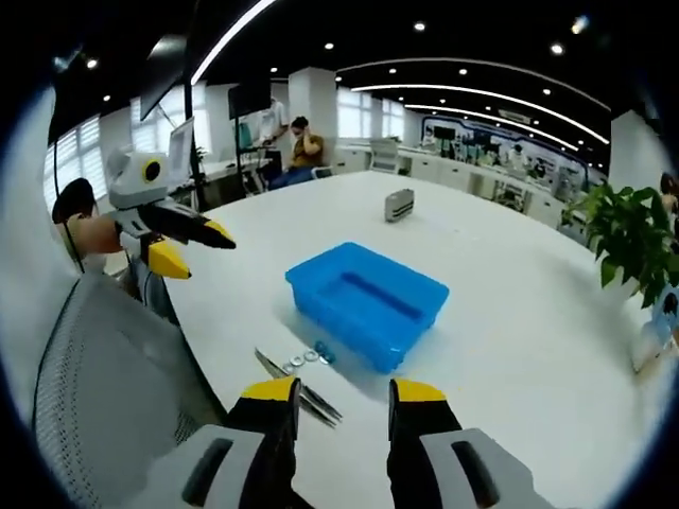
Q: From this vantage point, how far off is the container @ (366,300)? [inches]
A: Around 12.0 inches.
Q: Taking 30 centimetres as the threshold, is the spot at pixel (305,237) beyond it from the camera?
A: yes
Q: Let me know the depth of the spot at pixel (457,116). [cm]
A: Around 458.3 centimetres.
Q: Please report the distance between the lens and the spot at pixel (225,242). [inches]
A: About 9.1 inches from the camera.
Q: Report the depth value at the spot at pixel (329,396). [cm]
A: Roughly 19.3 centimetres from the viewpoint.
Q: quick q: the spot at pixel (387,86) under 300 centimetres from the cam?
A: no
